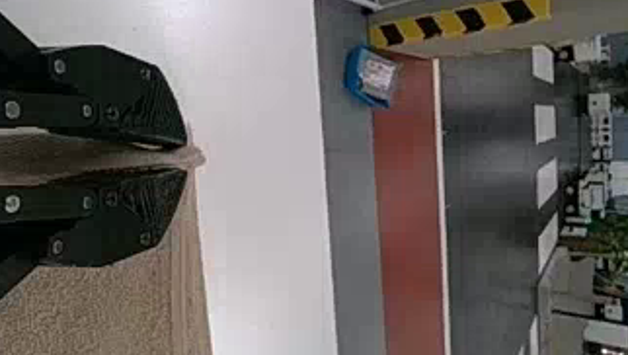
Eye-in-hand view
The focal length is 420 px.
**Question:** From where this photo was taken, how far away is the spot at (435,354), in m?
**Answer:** I'd say 2.82 meters.

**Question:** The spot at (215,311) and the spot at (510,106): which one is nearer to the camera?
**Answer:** The spot at (215,311) is nearer the lens.

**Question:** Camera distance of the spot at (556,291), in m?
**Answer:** 6.41 meters.

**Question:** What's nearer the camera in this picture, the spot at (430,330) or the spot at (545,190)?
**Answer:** The spot at (430,330), I think.

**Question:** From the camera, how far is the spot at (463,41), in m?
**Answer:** Depth: 2.11 meters.

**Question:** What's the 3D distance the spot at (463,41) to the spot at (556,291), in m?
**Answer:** Just about 5.77 meters.

